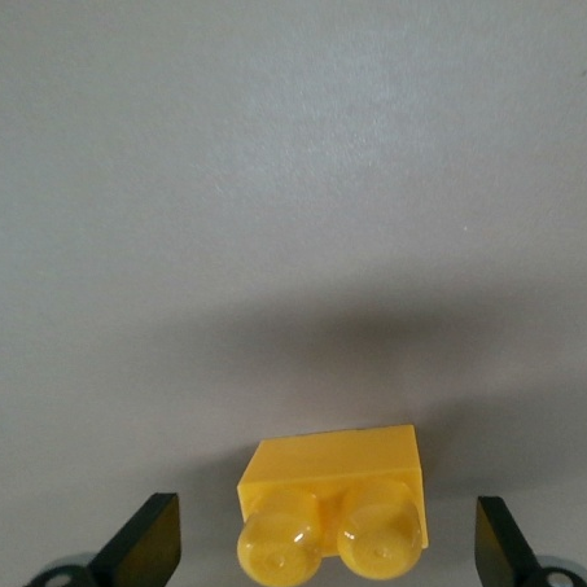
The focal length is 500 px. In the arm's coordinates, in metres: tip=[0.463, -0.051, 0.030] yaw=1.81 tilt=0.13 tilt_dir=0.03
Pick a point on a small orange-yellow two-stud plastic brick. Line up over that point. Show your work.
Small orange-yellow two-stud plastic brick: pixel (329, 493)
Spot straight below the gripper: (331, 498)
Error right in the picture: about -0.001 m
Error up in the picture: about 0.001 m
Picture right, in the arm's axes = (cos(yaw), sin(yaw)) = (cos(1.81), sin(1.81)) = (-0.237, 0.972)
Picture up, in the arm's axes = (-sin(yaw), cos(yaw)) = (-0.972, -0.237)
Move = error right * picture right + error up * picture up = -0.001 * (-0.237, 0.972) + 0.001 * (-0.972, -0.237) = (-0.001, -0.001) m
Goal = tip + move = (0.463, -0.051) + (-0.001, -0.001) = (0.462, -0.052) m
Length of the move = sqrt((-0.001)^2 + (-0.001)^2) = 0.001 m
Lined up before the move (within 0.02 m)? 0.001 < 0.02, so yes
